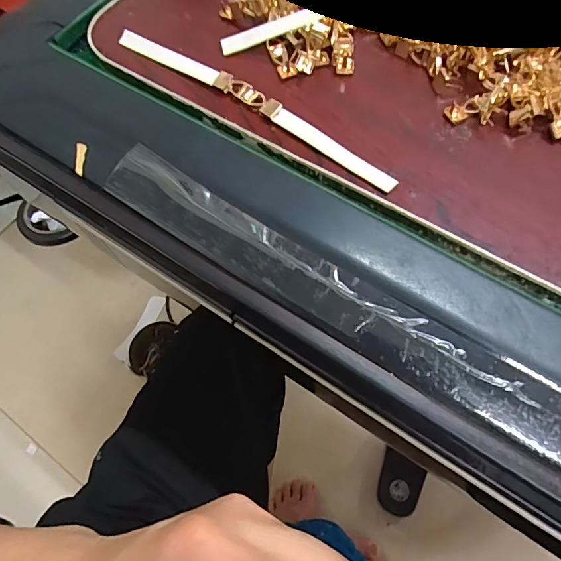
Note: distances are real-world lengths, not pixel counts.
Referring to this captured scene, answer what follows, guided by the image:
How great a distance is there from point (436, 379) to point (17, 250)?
120.0cm

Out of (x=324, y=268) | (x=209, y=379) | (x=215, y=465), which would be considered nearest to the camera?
(x=324, y=268)

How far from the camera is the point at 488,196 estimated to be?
0.768 feet

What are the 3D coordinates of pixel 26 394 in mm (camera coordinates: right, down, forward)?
(-592, 265, 995)

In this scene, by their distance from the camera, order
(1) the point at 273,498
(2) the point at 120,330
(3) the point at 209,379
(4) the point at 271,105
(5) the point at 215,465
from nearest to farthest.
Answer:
1. (4) the point at 271,105
2. (5) the point at 215,465
3. (3) the point at 209,379
4. (1) the point at 273,498
5. (2) the point at 120,330

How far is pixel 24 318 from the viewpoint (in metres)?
1.071

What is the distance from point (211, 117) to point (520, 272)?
0.653ft

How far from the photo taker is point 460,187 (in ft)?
0.778

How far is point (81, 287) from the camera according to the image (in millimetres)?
1071

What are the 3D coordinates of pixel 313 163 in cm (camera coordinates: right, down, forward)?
(1.9, -6.8, 24.9)

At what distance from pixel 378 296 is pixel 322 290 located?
0.093 ft

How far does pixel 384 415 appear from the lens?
0.779ft

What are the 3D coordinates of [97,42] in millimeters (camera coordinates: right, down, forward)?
(-131, -170, 305)

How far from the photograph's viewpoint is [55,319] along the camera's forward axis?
3.485ft

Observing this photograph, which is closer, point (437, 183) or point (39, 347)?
point (437, 183)

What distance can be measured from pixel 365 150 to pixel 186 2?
0.194 meters

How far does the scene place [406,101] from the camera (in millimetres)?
266

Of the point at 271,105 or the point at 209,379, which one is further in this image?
the point at 209,379

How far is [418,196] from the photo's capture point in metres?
0.235

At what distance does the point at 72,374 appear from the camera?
3.291ft

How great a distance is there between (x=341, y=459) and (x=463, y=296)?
78.4cm

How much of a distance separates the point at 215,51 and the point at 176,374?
0.371 metres
